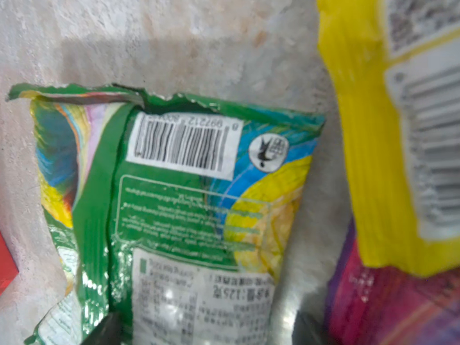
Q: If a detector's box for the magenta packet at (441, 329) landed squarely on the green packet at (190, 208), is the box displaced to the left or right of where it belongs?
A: Left.
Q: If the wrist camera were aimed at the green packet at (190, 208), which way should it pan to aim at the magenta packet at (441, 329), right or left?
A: Right.
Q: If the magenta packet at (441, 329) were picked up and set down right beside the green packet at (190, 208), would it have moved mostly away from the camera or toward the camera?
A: Away from the camera.
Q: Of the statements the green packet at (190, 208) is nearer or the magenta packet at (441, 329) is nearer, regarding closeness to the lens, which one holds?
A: The magenta packet is nearer.
